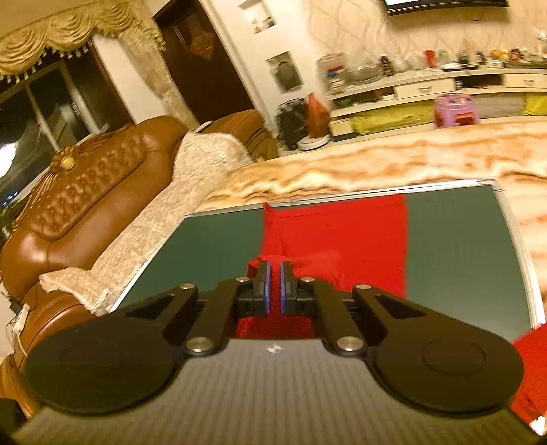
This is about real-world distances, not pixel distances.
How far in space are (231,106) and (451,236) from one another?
2.848 metres

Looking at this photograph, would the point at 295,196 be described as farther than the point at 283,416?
Yes

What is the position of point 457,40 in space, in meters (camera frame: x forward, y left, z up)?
(1.326, -1.466, 1.384)

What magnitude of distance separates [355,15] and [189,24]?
1.941 meters

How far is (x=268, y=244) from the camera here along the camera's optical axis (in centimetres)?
54.3

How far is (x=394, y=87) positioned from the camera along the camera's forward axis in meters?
1.610

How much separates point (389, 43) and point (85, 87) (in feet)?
10.552

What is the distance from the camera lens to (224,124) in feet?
5.502

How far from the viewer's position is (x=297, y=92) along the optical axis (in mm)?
2201

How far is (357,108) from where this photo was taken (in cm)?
182.8

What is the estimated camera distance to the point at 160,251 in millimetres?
747

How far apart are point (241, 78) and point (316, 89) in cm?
81.1

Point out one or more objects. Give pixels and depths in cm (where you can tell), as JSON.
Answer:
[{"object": "brown leather sofa", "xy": [75, 205], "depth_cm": 132.2}, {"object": "cream lace cover", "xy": [164, 219]}]

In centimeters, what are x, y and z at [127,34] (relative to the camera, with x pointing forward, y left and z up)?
(196.0, 163.2, 194.6)

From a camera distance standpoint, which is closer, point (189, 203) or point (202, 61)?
point (189, 203)

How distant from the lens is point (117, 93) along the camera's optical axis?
6.884ft

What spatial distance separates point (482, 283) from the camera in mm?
264

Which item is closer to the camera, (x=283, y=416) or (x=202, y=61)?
(x=283, y=416)
